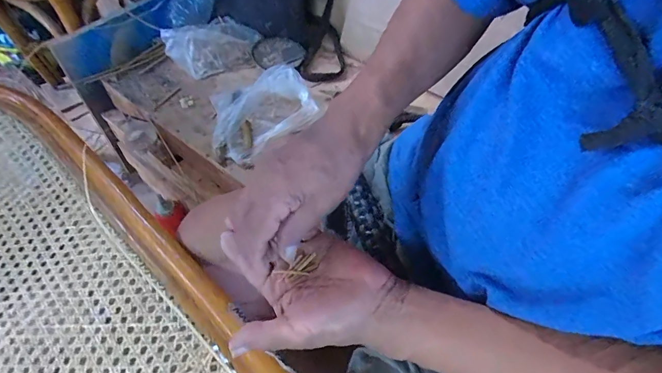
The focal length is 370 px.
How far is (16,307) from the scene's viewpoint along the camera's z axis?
37.8 cm

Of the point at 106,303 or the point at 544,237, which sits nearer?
the point at 544,237

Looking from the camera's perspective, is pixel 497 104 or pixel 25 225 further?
pixel 25 225

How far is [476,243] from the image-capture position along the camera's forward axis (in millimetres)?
266

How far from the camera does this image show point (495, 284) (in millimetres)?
260

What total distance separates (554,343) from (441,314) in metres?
0.07

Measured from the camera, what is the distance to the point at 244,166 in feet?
1.86

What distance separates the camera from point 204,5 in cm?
76.6

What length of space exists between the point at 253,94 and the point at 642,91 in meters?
0.53

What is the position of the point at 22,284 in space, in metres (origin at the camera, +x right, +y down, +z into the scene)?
(-0.341, 0.108, 0.389)

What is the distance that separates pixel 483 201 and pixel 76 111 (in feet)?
3.95

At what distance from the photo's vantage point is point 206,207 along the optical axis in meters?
0.41

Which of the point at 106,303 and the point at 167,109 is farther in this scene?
the point at 167,109

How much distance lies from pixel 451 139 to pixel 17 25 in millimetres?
1386

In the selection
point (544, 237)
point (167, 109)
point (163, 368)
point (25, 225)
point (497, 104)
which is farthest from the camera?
point (167, 109)

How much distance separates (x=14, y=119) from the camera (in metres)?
0.50

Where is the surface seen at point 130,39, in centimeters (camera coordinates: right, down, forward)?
(-38.9, -28.4, 70.8)

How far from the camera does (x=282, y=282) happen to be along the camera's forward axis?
29.7 cm

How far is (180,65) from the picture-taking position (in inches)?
28.14

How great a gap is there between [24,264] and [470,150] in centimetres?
48.0

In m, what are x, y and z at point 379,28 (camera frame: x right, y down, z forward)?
(0.094, -0.310, 0.751)

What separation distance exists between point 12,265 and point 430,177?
46.6 cm

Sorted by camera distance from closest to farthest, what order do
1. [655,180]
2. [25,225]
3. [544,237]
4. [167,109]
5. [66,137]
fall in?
1. [655,180]
2. [544,237]
3. [25,225]
4. [66,137]
5. [167,109]
